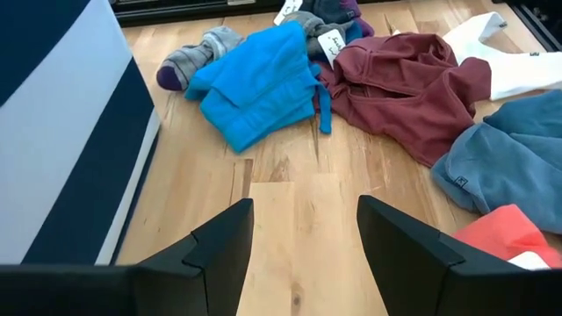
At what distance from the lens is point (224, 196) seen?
29.1 cm

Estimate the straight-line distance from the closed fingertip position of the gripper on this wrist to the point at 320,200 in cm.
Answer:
16.9

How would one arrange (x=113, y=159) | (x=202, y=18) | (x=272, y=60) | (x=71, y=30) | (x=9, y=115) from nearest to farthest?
(x=9, y=115)
(x=71, y=30)
(x=113, y=159)
(x=272, y=60)
(x=202, y=18)

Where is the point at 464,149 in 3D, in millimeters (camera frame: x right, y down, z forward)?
(161, -10, 252)

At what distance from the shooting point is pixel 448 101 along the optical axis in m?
0.262

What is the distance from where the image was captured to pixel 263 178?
29.7 cm

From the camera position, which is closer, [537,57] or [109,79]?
[109,79]

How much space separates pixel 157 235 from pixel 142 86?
0.532 feet

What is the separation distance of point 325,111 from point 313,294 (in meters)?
0.193

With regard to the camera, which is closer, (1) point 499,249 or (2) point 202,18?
(1) point 499,249

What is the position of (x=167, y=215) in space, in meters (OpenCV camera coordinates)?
(-0.117, 0.055, 0.285)

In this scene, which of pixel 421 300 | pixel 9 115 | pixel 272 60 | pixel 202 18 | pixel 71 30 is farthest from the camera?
pixel 202 18

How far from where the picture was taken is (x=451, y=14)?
0.432 meters

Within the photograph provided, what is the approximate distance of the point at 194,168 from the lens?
0.316 m

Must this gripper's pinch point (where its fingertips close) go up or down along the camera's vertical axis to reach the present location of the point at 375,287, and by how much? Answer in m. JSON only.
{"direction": "down", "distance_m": 0.082}

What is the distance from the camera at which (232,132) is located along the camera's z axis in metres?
0.315

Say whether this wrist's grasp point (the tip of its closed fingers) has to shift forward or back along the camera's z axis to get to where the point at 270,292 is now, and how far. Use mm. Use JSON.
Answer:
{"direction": "forward", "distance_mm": 122}

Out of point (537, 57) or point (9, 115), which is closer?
point (9, 115)

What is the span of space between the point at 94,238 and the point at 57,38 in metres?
0.154

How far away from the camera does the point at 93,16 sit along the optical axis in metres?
0.230

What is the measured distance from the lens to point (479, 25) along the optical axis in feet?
1.145

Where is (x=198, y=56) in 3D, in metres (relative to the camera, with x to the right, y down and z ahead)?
(-0.113, -0.139, 0.378)

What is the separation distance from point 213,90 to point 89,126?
0.434 ft

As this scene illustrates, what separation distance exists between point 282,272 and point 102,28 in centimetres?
25.9

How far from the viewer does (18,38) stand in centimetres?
16.8

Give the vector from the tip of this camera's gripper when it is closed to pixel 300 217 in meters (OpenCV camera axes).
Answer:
(0.006, 0.034, 0.157)

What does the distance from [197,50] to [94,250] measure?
0.885ft
